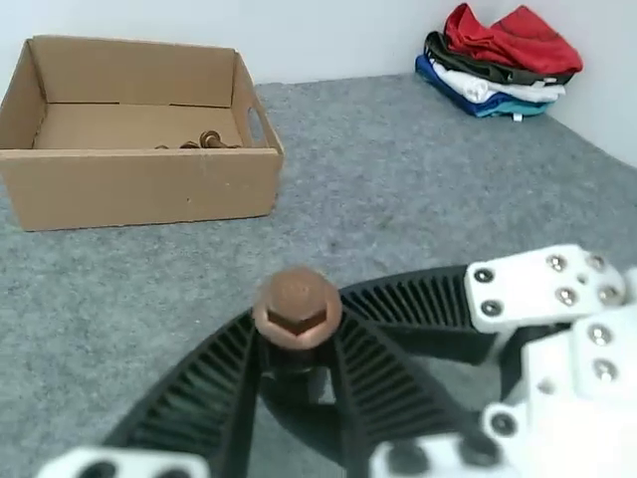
The estimated depth of the spot at pixel x=403, y=112 from the camera is 0.59 metres.
Along the camera's viewing axis, the spot at pixel x=242, y=129 is 0.46 metres out.
Going straight from the box at x=139, y=184 to the spot at pixel x=242, y=129 covers 0.16 metres.
Measured from the camera, the box at x=139, y=184 is 0.32 metres away.
The distance from the camera to the spot at pixel x=88, y=29 is 0.42 metres.
In this image, the depth of the spot at pixel x=106, y=163 is roughly 0.30 metres.
